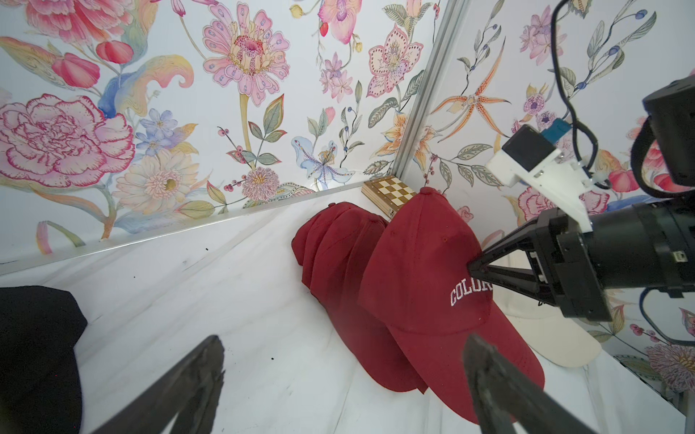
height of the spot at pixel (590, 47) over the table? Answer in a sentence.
Its height is 0.408 meters.

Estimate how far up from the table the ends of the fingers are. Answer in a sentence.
I'd estimate 0.273 meters.

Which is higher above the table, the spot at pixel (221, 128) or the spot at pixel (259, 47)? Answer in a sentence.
The spot at pixel (259, 47) is higher.

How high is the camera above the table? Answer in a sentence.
It's 0.370 meters up.

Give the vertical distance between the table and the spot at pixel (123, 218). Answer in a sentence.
It's 0.016 meters up.

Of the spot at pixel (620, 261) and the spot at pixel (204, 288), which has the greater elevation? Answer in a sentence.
It's the spot at pixel (620, 261).

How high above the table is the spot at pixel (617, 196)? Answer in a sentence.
It's 0.213 meters up.

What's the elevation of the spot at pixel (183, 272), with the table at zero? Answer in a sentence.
It's 0.000 meters up.

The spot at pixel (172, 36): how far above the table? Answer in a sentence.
It's 0.291 meters up.

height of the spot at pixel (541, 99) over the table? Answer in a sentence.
Its height is 0.314 meters.

